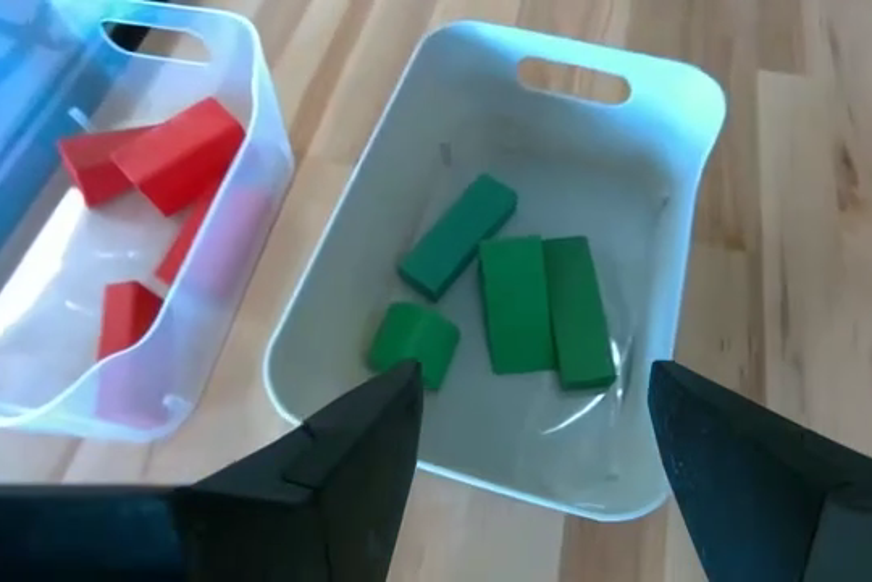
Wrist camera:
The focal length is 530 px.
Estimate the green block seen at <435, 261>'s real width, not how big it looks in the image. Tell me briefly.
2.6 cm or so.
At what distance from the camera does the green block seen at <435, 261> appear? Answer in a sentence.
Its depth is about 26.3 cm.
